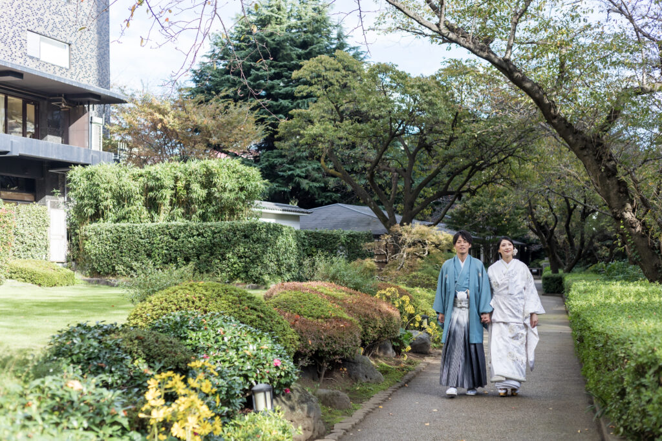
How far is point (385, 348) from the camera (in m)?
10.12
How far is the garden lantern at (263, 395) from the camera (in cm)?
497.7
